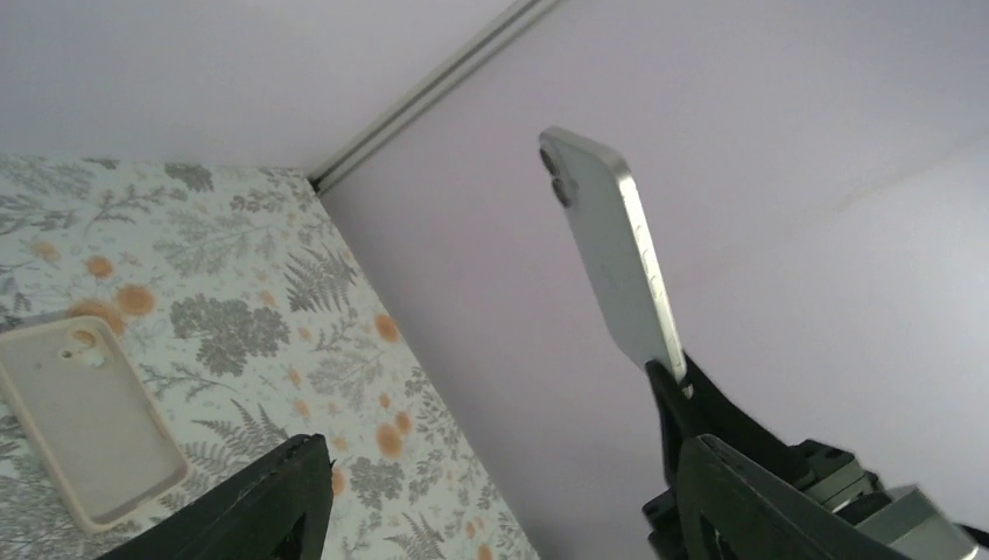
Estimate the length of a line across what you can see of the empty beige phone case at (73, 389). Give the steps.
Real span ≈ 14.9 cm
Edges: (35, 324), (139, 504)
Apparent span = √((139 - 35)² + (504 - 324)²) = 208 px
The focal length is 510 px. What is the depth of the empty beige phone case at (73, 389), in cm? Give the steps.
Depth = focal length · real span / apparent span = 510 · 14.9 / 208 = 36.5 cm
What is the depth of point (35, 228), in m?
0.400
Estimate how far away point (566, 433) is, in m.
0.768
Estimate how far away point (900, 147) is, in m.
0.586
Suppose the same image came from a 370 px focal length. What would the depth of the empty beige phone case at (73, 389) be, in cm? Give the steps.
Depth = focal length · real span / apparent span = 370 · 14.9 / 208 = 26.5 cm
